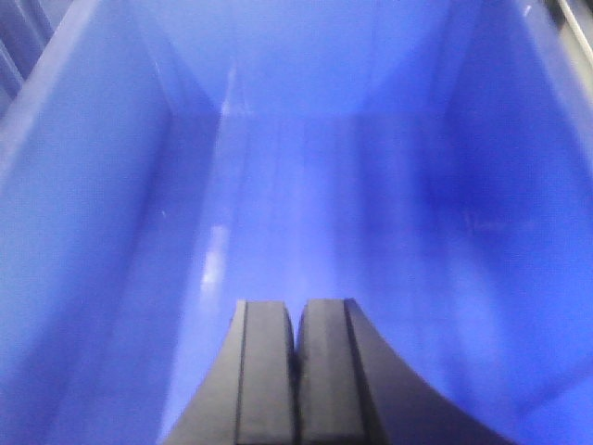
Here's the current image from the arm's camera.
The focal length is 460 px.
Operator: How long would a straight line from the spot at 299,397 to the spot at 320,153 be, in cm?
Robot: 41.5
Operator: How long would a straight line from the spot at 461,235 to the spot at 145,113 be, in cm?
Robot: 32.0
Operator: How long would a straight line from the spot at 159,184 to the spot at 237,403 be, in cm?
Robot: 41.3
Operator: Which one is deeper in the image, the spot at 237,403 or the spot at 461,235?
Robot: spot at 461,235
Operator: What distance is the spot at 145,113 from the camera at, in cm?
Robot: 44.8
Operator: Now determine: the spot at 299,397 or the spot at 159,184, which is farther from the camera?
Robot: spot at 159,184
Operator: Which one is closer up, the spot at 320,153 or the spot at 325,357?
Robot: spot at 325,357
